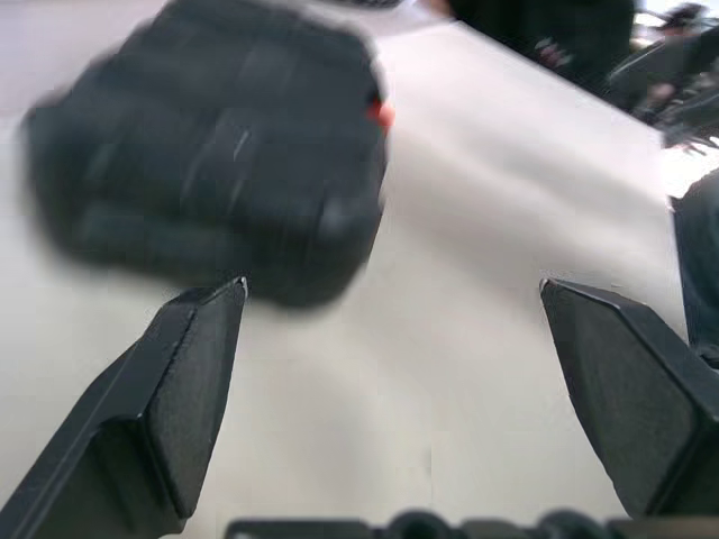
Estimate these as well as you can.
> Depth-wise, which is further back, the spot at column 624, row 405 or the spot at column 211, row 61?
the spot at column 211, row 61
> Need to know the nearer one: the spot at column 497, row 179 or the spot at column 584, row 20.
That would be the spot at column 497, row 179.
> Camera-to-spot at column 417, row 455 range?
Close to 164 mm.
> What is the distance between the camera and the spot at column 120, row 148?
The camera is 155 mm from the spot at column 120, row 148.
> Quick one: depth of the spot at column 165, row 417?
It's about 62 mm away.
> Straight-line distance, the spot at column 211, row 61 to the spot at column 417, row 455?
197 mm or so.
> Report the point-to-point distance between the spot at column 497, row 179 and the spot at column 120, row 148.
The distance is about 283 mm.
